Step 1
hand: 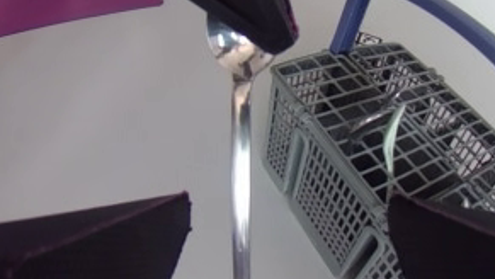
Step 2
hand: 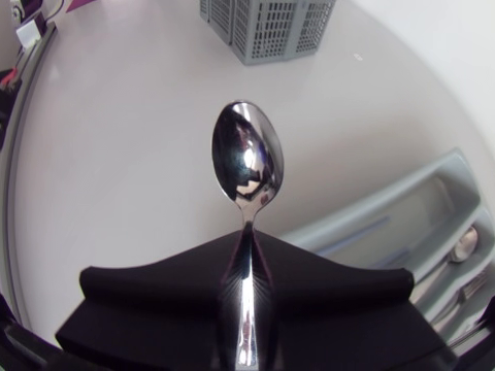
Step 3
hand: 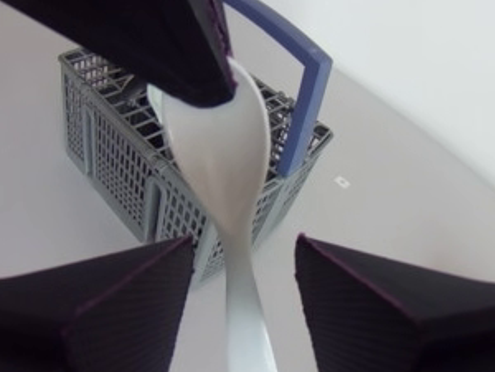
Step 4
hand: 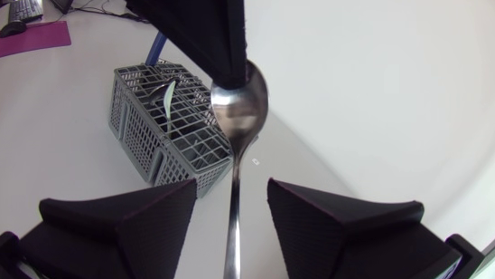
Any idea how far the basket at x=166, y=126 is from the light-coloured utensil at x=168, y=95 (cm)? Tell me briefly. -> Estimated: 4.2 centimetres.
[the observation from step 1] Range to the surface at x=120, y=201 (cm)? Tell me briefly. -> Close to 35.3 centimetres.
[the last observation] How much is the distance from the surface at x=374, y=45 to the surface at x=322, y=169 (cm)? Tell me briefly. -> roughly 42.5 centimetres
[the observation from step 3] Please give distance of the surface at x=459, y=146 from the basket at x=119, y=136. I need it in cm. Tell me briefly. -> The distance is about 58.1 centimetres.
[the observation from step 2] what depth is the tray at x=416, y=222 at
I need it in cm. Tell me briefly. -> It's roughly 23.5 centimetres from the lens.
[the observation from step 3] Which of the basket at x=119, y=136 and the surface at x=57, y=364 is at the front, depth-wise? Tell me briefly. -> That would be the surface at x=57, y=364.
